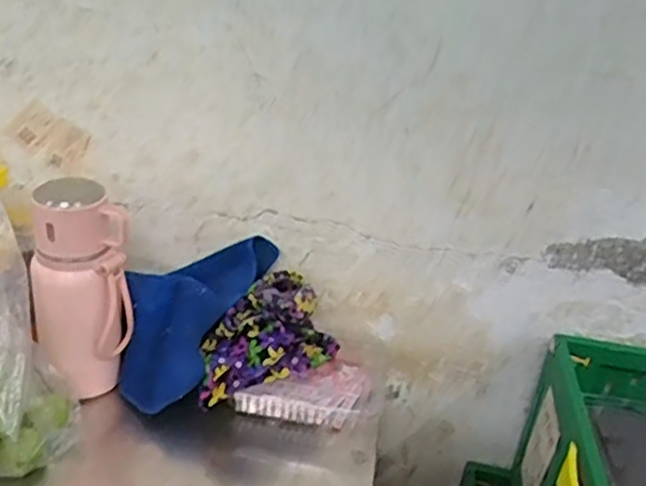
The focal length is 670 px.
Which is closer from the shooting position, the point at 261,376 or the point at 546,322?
the point at 261,376

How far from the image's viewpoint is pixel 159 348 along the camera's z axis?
0.660 meters

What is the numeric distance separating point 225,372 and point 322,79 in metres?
0.288

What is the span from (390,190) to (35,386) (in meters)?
0.372

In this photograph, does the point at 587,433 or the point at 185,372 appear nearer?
the point at 587,433

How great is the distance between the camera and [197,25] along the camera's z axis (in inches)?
24.58

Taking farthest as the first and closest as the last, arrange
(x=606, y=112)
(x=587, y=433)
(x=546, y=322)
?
(x=546, y=322), (x=606, y=112), (x=587, y=433)

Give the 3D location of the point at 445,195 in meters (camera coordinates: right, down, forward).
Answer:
(0.118, -0.045, 0.645)

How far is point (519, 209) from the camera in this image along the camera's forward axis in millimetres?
633

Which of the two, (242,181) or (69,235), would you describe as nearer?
(69,235)

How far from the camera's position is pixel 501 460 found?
78.1 centimetres

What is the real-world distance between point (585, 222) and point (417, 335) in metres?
0.212

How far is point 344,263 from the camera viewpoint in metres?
0.702

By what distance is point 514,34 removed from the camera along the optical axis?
1.995 ft

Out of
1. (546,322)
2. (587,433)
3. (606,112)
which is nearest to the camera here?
(587,433)

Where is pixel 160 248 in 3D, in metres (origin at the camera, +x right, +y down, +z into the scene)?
(-0.175, 0.006, 0.725)

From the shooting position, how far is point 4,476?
1.871 feet

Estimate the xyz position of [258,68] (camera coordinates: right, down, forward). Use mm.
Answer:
(-60, -164, 633)

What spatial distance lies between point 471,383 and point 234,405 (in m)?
0.264

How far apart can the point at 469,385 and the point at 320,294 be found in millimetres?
195

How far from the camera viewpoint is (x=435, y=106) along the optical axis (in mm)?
605

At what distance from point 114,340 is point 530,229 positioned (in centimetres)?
41.3

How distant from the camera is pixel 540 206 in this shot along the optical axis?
62.3 centimetres
